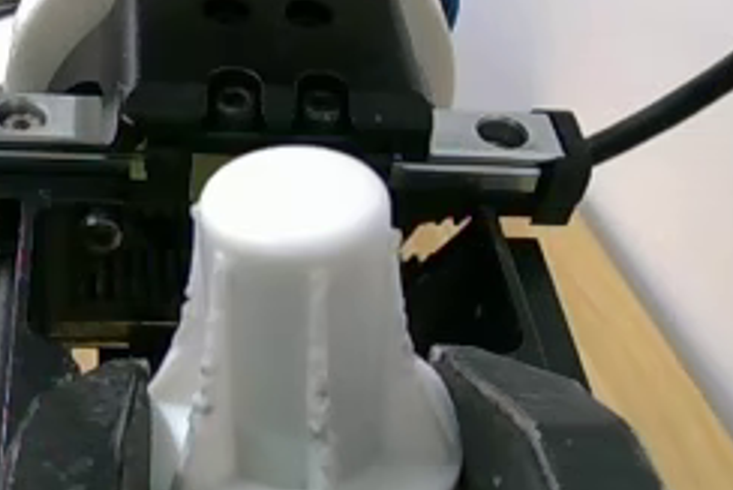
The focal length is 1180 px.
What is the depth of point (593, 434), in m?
0.08
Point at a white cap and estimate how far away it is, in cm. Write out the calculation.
Pixel: (304, 431)
Opposite edges: (154, 431), (455, 431)
Size in pixels = 455 − 154 = 301 px
Actual size ≈ 2.3 cm
Distance from the camera = focal length × actual size ÷ size in pixels = 1180 × 2.3 ÷ 301 = 9.0 cm
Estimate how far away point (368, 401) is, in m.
0.09
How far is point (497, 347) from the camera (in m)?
0.14
